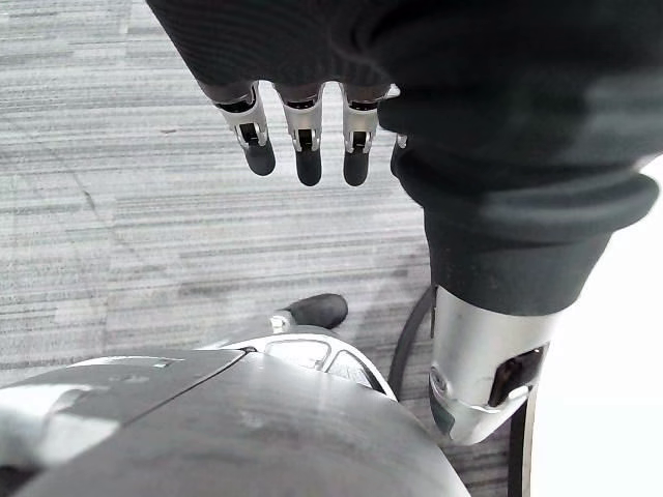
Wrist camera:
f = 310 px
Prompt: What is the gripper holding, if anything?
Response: The gripper isn't holding anything.

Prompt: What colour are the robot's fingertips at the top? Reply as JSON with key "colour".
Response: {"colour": "black"}

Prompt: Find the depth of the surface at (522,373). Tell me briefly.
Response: Close to 87 mm.

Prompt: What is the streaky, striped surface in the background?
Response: It is the floor.

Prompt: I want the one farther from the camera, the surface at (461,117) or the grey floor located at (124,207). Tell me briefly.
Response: That's the grey floor located at (124,207).

